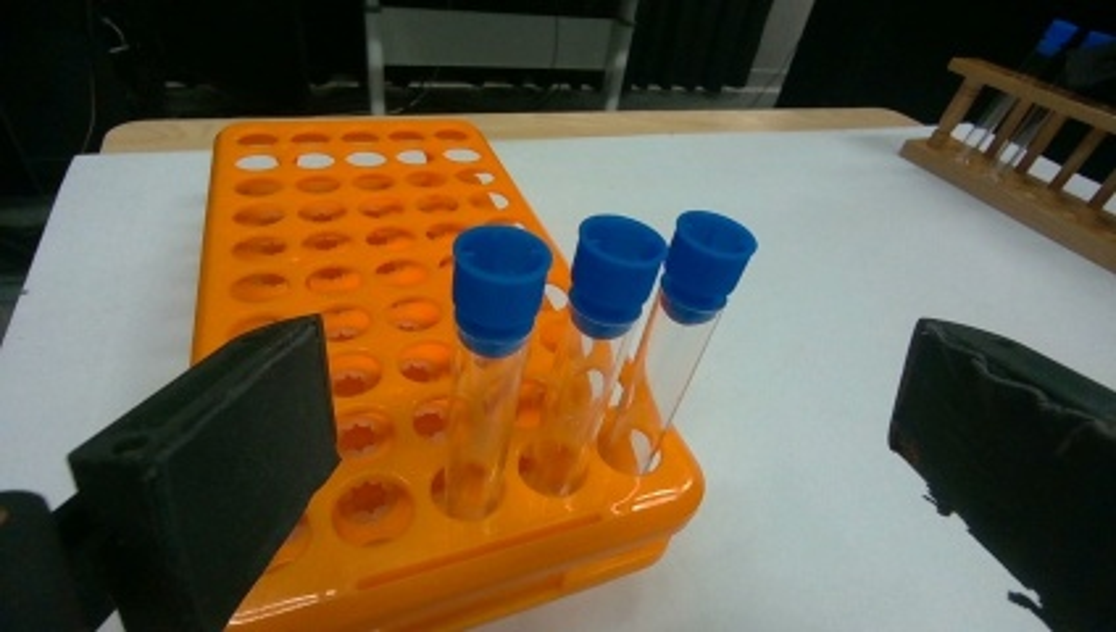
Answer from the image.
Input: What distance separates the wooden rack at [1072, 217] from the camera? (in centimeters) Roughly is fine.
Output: 43 cm
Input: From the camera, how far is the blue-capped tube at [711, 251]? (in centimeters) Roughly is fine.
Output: 11 cm
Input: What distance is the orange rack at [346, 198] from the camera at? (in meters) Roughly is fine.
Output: 0.23 m
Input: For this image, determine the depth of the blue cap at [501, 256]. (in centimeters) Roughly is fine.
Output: 10 cm
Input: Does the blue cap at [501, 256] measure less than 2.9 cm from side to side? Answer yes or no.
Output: Yes
